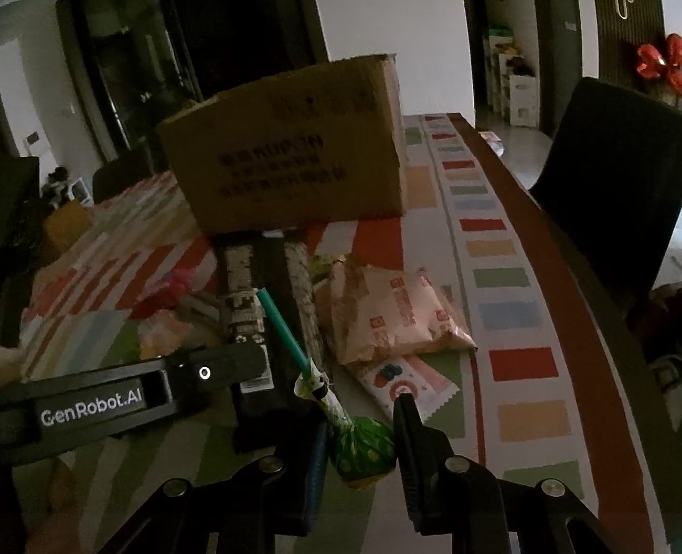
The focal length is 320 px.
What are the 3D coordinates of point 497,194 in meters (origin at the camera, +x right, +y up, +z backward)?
(0.163, 0.092, -0.309)

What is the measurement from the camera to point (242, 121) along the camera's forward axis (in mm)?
257

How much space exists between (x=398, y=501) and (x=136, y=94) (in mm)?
2216

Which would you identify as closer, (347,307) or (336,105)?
(347,307)

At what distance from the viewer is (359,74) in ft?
0.711

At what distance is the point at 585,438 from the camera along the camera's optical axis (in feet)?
0.378

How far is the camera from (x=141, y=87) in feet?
4.644

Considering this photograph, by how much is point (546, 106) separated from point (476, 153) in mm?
3319

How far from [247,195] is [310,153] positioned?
8.3cm

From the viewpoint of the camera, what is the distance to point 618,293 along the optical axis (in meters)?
0.430

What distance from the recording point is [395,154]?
0.852 ft

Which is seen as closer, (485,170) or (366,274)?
(366,274)

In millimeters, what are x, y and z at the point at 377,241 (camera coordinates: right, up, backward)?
(32, 31, -281)

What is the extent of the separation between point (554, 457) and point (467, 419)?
52mm

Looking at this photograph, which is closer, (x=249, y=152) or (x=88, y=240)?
(x=249, y=152)

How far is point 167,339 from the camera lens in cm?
20.6

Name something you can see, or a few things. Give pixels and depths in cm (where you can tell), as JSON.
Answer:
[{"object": "dark chair", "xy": [620, 176], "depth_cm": 41.5}, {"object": "cardboard box", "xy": [295, 155], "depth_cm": 27.5}, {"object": "teal stick", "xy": [284, 330]}, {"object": "tan bag", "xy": [394, 312], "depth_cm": 16.6}, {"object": "green-wrapped lollipop", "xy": [363, 446], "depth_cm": 8.9}]

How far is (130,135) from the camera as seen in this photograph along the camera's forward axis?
5.324ft
